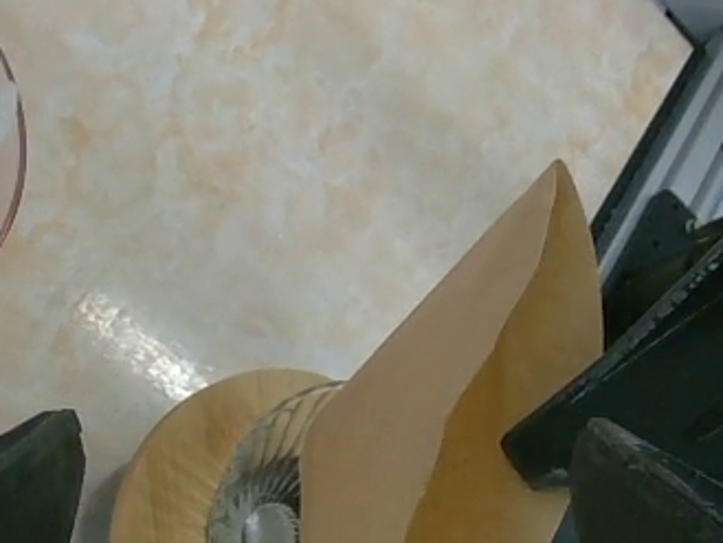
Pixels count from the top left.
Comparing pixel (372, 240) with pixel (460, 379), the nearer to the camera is pixel (460, 379).
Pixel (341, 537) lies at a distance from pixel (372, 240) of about 34.0 cm.
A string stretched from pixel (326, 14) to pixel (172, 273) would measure 20.2 cm.
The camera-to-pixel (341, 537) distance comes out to 18.5 cm.
